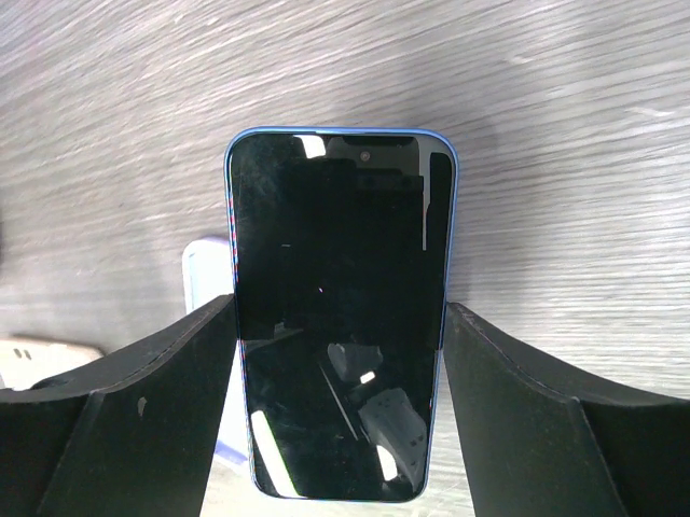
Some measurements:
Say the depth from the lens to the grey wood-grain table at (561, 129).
Approximately 153 mm
